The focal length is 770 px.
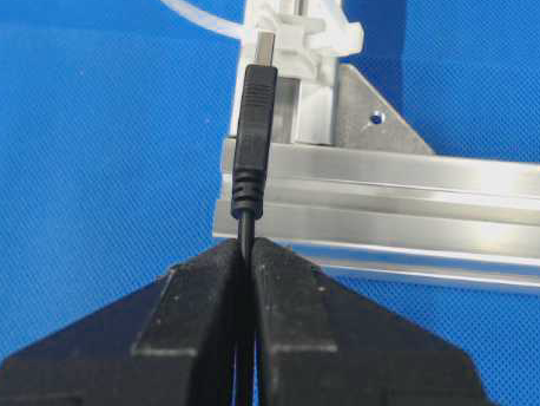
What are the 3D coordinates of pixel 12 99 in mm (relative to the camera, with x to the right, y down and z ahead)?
(-87, -35, 258)

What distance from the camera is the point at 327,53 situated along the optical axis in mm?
223

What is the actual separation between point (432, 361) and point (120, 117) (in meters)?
0.191

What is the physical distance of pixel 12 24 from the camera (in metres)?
0.270

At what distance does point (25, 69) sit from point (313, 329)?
0.202 metres

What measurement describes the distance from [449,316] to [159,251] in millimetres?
89

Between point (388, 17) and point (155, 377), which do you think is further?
point (388, 17)

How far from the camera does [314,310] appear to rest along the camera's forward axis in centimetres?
10.1

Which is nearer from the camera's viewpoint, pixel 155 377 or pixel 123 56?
pixel 155 377

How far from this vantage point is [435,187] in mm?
214

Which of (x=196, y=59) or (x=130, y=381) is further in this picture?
(x=196, y=59)

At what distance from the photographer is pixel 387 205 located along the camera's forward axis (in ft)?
0.703

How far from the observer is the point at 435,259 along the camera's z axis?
0.208 meters

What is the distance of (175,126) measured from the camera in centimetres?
25.3

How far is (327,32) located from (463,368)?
0.157m

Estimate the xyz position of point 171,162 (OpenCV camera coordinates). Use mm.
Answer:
(-32, -13, 248)

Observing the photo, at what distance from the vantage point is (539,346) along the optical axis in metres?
0.221
